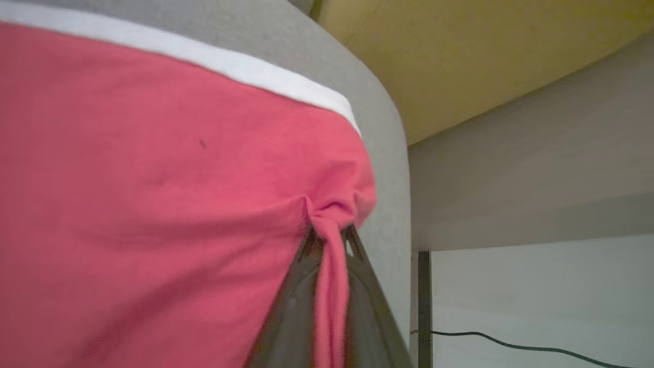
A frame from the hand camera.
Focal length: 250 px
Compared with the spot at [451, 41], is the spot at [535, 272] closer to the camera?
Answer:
No.
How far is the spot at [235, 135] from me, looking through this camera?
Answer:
169mm.
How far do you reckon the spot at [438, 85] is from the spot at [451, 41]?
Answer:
69mm.
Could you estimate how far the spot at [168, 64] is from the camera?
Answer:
156mm.
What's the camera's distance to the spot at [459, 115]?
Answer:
434mm.
